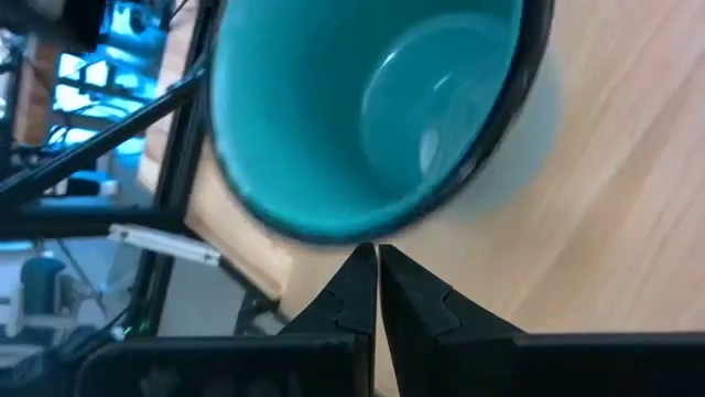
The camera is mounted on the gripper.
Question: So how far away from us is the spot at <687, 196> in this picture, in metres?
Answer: Roughly 0.125 m.

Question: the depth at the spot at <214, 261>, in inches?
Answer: Roughly 20.7 in.

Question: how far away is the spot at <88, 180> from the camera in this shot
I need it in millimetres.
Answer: Roughly 2694 mm.

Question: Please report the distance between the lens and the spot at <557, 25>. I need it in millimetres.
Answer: Roughly 149 mm.

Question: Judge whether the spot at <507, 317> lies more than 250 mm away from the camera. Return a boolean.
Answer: False

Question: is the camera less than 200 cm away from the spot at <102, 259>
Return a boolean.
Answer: False

